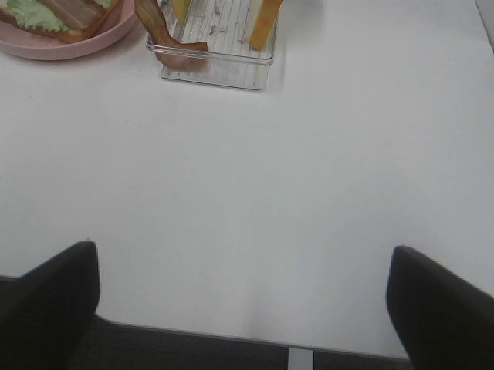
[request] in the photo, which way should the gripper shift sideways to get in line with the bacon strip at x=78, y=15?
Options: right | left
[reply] left
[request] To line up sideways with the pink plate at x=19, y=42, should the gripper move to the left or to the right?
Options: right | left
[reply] left
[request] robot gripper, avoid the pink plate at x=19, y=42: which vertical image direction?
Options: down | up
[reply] down
